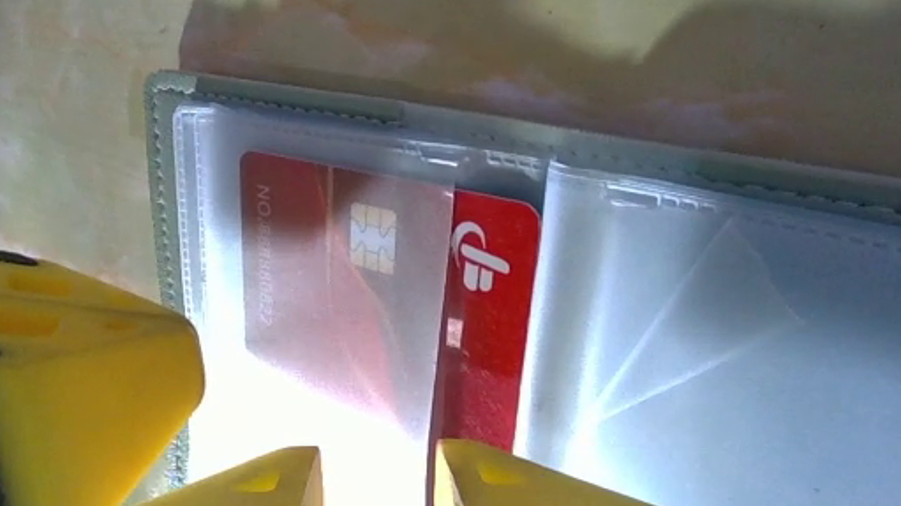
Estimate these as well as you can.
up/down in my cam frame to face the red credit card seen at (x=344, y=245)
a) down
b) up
b

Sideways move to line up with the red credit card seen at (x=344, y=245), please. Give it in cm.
0.5 cm left

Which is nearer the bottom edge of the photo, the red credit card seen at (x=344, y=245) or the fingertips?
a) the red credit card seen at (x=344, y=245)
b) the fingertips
b

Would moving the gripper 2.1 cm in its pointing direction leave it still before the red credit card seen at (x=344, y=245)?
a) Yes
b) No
a

